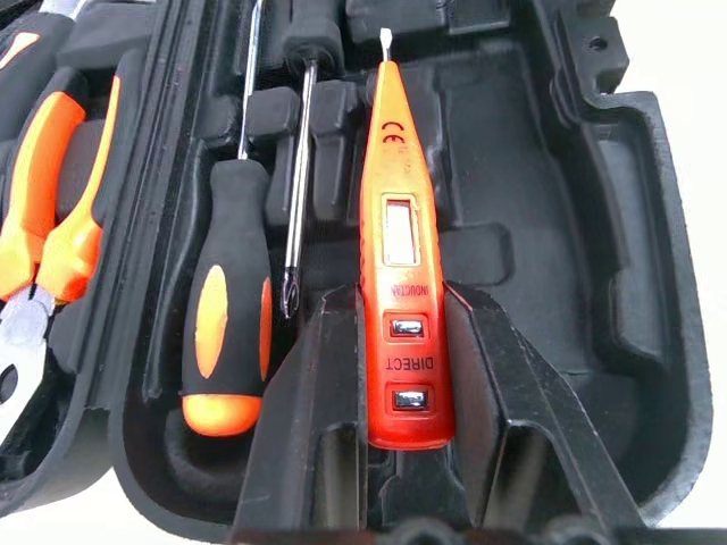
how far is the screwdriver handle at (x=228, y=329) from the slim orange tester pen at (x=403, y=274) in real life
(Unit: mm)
56

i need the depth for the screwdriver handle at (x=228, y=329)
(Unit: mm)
122

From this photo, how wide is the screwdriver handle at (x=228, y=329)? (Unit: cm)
2.2

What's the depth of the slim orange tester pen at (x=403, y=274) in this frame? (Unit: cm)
9.3

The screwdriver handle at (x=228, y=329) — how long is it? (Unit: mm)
85

